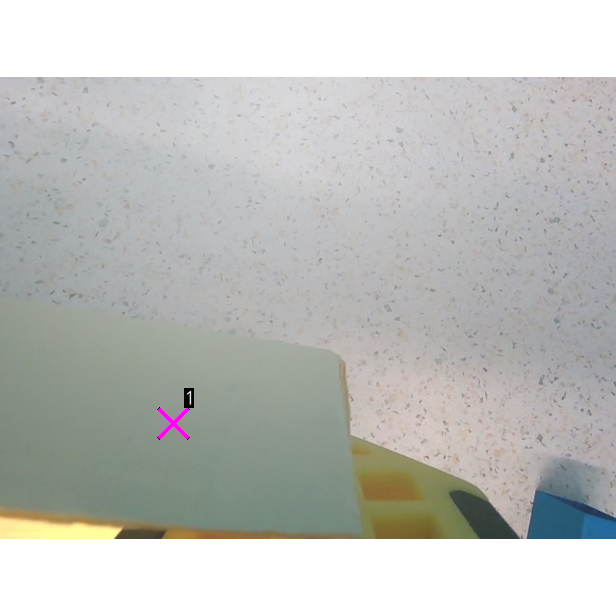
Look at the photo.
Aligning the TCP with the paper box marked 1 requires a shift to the left.
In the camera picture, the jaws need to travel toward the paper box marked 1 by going up.
